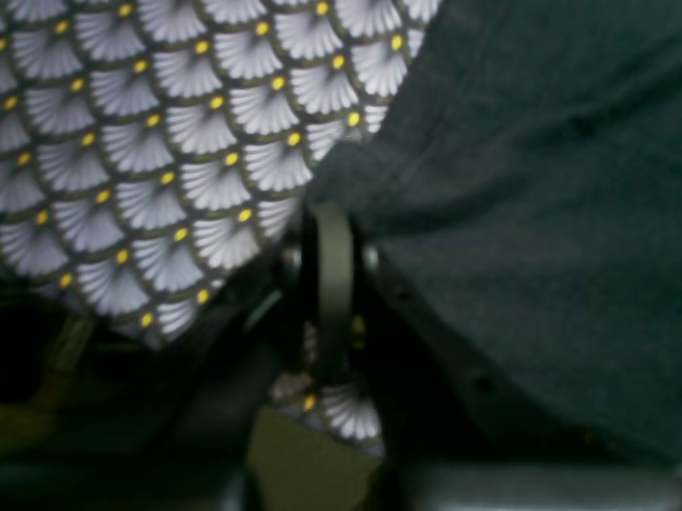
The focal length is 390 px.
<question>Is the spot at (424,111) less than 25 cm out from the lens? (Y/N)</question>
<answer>Y</answer>
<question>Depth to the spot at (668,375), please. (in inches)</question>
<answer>Looks like 6.6 in.</answer>
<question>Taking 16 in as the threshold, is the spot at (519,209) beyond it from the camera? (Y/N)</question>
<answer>N</answer>
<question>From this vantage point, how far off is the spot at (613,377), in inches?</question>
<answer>It's roughly 6.6 in from the lens.</answer>
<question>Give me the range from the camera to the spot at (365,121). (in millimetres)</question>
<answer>It's about 176 mm away.</answer>
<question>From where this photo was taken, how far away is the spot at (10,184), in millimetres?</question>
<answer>Looks like 164 mm.</answer>
